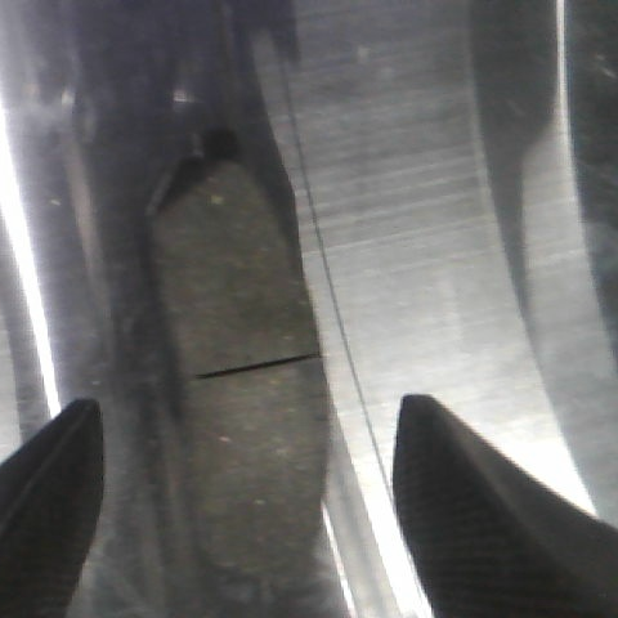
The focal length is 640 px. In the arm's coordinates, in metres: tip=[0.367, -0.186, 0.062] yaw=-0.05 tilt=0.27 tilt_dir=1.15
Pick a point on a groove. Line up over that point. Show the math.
Groove: at (256, 366)
Spot straight below the gripper: (232, 375)
Error right in the image ≈ 0.006 m
Error up in the image ≈ 0.002 m
Image right, in the arm's axes = (cos(yaw), sin(yaw)) = (cos(-0.05), sin(-0.05)) = (0.999, -0.050)
Image up, in the arm's axes = (-sin(yaw), cos(yaw)) = (0.050, 0.999)
Move = error right * image right + error up * image up = 0.006 * (0.999, -0.050) + 0.002 * (0.050, 0.999) = (0.006, 0.002) m
Target = tip + move = (0.367, -0.186) + (0.006, 0.002) = (0.373, -0.184) m
Distance to move = sqrt(0.006^2 + 0.002^2) = 0.006 m
Lined up before moving (within 0.02 m)? 0.006 < 0.02, so yes
